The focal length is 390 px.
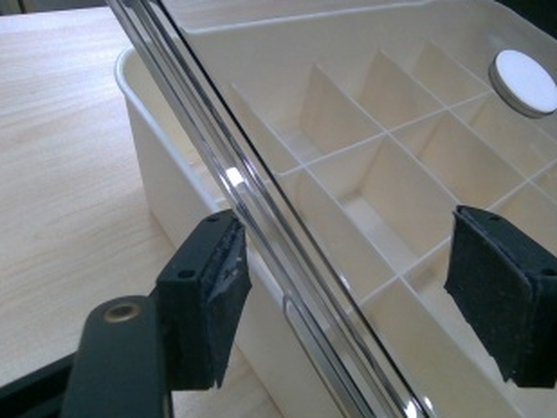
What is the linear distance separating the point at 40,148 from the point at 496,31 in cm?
32.2

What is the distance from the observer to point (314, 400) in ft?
0.387

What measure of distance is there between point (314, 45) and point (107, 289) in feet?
0.540

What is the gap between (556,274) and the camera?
0.213ft

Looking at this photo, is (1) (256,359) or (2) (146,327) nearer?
(2) (146,327)

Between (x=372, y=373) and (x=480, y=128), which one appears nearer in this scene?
(x=372, y=373)

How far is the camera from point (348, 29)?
228 mm

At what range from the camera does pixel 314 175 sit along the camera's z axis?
174mm

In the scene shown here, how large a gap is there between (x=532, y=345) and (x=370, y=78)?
23.1 centimetres

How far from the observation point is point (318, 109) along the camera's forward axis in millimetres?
238

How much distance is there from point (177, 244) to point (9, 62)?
0.546 ft

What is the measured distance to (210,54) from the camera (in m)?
0.184

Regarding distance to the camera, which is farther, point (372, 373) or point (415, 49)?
point (415, 49)

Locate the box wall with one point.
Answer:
[154, 164]

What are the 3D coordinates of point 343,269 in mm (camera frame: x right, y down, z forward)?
(30, 28, 180)

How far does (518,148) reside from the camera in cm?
25.8

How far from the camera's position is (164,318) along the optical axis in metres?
0.071

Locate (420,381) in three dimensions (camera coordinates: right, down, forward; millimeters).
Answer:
(62, 75, 164)
